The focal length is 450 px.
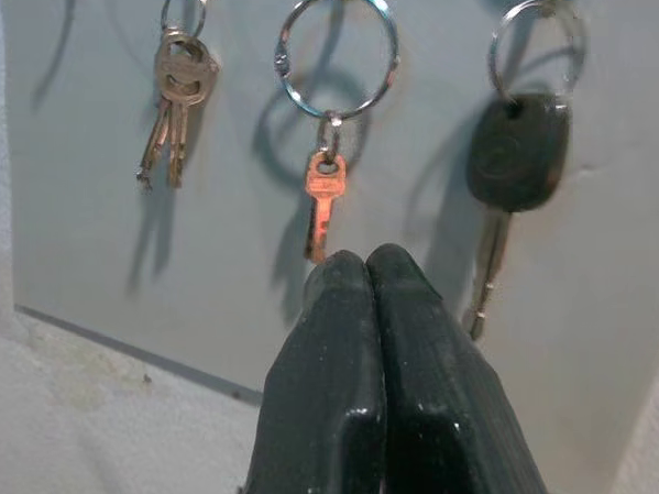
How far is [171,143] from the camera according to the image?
17.3 centimetres

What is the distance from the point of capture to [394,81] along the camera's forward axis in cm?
14.1

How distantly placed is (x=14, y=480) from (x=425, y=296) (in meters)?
0.318

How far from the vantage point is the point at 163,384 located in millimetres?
213

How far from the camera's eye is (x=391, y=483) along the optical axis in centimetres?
6.5

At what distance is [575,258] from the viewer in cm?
13.6

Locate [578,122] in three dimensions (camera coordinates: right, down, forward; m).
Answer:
(0.071, -0.036, 0.127)

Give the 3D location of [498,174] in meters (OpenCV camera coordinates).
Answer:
(0.049, -0.021, 0.128)

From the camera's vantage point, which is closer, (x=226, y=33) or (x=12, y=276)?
(x=226, y=33)

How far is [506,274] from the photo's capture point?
14.3cm

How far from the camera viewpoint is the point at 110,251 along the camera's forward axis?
200 millimetres

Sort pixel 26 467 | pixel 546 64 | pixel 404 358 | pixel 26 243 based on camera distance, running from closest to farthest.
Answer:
pixel 404 358 → pixel 546 64 → pixel 26 243 → pixel 26 467

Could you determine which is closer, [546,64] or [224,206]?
[546,64]

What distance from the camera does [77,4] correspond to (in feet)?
0.577

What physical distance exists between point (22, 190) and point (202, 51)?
124mm

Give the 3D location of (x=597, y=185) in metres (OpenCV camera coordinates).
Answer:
(0.078, -0.018, 0.130)

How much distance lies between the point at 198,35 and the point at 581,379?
175 millimetres

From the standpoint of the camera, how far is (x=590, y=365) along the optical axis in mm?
143

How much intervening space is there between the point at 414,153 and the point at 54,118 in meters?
0.158

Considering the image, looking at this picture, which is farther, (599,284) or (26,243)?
(26,243)

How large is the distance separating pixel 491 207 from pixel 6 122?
21.5 centimetres

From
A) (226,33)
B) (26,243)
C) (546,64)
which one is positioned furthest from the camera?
(26,243)

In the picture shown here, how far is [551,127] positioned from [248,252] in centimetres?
11.2
